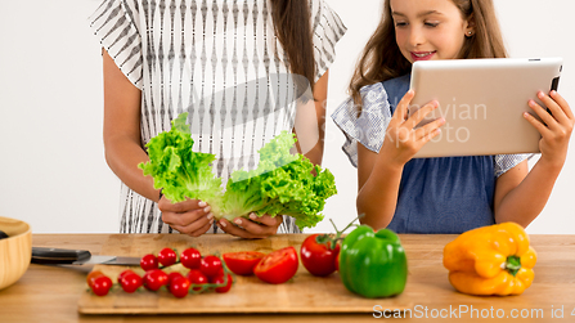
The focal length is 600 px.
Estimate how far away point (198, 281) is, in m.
0.973
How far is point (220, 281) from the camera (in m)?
0.995
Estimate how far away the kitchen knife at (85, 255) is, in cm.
110.6
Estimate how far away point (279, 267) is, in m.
1.026
